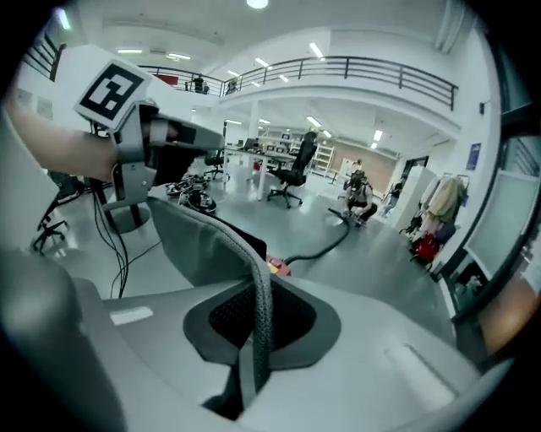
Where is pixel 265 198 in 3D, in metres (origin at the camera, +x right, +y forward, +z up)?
(-0.064, 2.176, 0.224)

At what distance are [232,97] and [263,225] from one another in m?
4.878

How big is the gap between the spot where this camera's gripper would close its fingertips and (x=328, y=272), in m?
1.161

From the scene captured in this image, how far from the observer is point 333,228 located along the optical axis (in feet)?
5.557

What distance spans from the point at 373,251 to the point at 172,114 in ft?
16.565

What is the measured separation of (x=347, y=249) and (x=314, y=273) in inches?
25.17

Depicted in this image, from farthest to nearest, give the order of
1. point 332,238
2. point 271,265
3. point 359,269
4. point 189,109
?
point 189,109
point 332,238
point 359,269
point 271,265

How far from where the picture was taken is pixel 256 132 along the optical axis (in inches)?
144.12

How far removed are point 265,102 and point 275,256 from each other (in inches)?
171.69

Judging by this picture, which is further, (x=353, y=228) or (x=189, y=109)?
(x=189, y=109)

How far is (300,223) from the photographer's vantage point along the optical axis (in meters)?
1.670

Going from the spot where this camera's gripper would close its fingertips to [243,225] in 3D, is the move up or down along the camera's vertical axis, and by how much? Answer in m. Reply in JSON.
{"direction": "down", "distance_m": 0.107}

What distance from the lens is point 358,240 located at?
5.074 feet

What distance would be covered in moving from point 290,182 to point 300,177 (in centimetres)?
18.4

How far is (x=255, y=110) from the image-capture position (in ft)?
10.622

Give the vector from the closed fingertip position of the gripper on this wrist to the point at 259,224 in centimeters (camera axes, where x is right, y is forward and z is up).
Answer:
(-11.6, 137.3, -10.3)

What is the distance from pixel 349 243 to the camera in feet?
4.735

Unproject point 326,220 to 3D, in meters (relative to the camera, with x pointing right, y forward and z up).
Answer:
(0.886, 1.867, -0.141)

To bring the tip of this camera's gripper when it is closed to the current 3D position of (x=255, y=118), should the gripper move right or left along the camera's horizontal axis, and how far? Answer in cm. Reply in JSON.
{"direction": "left", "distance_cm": 41.6}

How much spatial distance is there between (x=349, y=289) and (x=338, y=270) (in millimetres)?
211

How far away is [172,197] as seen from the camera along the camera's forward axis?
5.379 ft

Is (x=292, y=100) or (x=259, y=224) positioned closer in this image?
(x=259, y=224)

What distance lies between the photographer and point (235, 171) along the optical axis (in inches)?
139.19

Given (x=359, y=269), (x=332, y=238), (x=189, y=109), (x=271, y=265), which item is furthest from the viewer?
(x=189, y=109)

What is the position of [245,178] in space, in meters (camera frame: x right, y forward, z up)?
(-0.600, 3.087, 0.832)

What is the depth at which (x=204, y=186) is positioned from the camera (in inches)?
84.13

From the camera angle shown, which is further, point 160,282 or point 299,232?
point 299,232
